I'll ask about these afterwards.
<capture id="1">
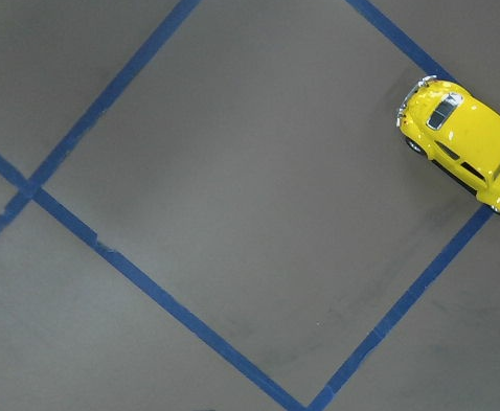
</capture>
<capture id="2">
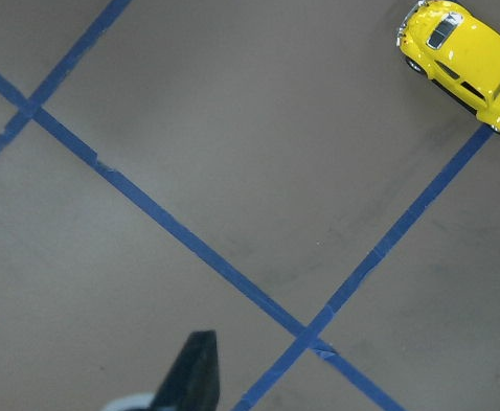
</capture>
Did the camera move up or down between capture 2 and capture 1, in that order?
Up.
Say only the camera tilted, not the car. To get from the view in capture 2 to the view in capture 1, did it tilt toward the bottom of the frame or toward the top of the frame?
Toward the top of the frame.
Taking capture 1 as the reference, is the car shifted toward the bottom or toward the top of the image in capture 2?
Toward the top.
